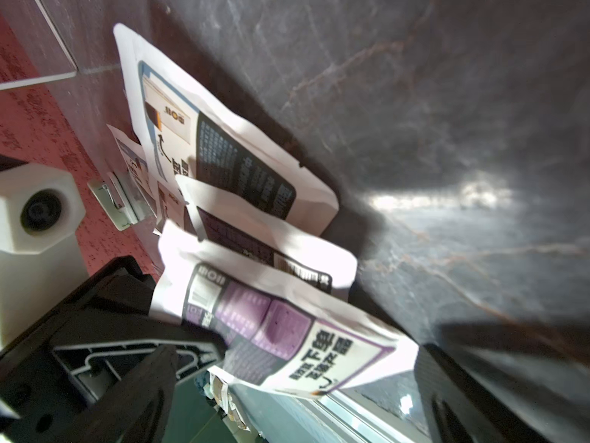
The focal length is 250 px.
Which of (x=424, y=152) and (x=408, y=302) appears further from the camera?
(x=408, y=302)

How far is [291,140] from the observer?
0.099 metres

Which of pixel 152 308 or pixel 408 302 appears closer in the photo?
pixel 408 302

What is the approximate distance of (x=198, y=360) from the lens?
134 mm

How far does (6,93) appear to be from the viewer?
546mm

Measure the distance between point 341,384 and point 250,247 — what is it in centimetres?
7.3

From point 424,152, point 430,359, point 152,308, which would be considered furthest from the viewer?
point 152,308

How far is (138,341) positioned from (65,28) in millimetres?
298

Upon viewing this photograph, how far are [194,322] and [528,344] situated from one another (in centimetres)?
12.8

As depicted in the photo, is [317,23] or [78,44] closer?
[317,23]

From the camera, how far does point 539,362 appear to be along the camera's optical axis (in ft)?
0.241

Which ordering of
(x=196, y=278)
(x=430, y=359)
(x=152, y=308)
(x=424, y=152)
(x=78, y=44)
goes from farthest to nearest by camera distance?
(x=78, y=44)
(x=152, y=308)
(x=196, y=278)
(x=430, y=359)
(x=424, y=152)

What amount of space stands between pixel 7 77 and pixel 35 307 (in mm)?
730

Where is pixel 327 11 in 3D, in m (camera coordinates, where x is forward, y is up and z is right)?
(0.067, 0.052, 0.009)

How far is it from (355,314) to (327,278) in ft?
0.057

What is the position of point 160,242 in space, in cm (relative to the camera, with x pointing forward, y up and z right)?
(11.5, -0.9, -6.1)

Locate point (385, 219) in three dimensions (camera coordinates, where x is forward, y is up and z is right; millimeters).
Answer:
(86, 1, 30)

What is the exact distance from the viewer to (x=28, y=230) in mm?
113

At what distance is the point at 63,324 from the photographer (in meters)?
0.129

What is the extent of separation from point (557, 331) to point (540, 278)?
1.5cm

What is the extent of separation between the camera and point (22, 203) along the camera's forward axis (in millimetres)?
107

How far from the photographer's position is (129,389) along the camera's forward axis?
0.071 meters

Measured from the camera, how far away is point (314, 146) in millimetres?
93
